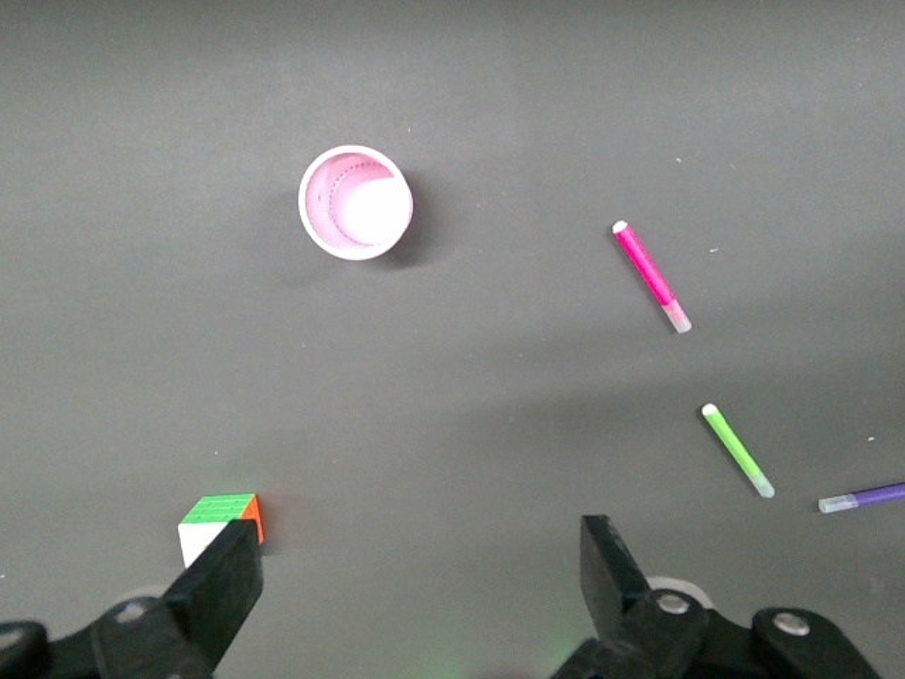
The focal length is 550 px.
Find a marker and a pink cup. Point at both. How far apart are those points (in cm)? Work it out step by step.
Marker: at (624, 232), depth ≈ 53.5 cm
Pink cup: at (354, 191), depth ≈ 52.4 cm
Offset across the image ≈ 26.5 cm
Depth offset = 53.5 - 52.4 = 1.1 cm
Total distance = √(offset across the image² + depth offset²) = √(26.5² + 1.1²) = 26.5 cm
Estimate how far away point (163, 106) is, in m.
0.51
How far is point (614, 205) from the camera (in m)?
0.54
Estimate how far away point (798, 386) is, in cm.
58.6
